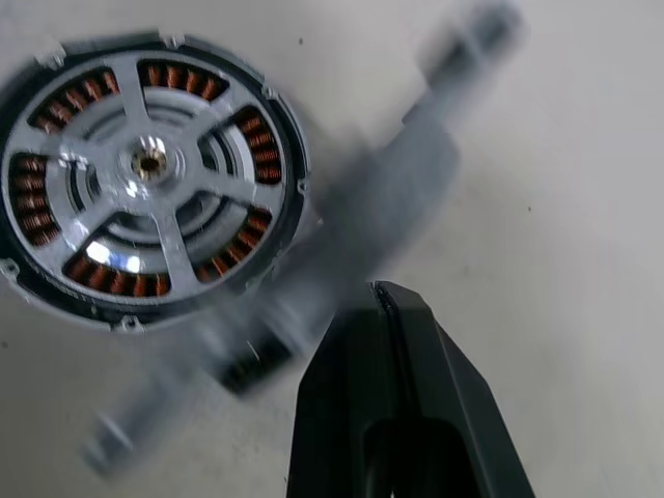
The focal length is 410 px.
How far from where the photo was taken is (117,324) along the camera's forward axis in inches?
5.00

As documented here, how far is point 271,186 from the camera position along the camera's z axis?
14.1cm

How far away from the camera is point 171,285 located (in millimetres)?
127

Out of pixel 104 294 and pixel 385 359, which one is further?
pixel 104 294

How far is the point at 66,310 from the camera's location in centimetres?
12.2

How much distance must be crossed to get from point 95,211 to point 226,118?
5.2cm

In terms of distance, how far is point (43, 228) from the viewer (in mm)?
122

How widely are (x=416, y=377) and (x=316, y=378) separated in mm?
16

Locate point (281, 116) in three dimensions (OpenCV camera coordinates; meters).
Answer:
(-0.016, -0.048, 0.149)

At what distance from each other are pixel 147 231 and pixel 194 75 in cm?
5.6

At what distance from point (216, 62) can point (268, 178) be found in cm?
4.7

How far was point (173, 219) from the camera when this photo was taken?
0.130 m

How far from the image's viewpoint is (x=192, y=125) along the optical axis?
13.6 centimetres

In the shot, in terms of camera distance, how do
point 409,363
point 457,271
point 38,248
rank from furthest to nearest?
point 457,271 > point 38,248 > point 409,363

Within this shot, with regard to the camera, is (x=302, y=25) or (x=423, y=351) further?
(x=302, y=25)

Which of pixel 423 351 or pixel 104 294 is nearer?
pixel 423 351

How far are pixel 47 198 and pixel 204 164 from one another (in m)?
0.048

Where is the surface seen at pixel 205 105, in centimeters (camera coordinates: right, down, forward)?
(-4.1, -4.9, 13.9)

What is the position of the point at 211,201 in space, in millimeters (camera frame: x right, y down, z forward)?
(-39, -16, 137)

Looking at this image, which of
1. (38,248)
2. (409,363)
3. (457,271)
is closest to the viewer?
(409,363)

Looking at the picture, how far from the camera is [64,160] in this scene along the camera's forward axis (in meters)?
0.125

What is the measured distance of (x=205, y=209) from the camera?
137 millimetres

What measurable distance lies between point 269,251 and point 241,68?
0.222 ft
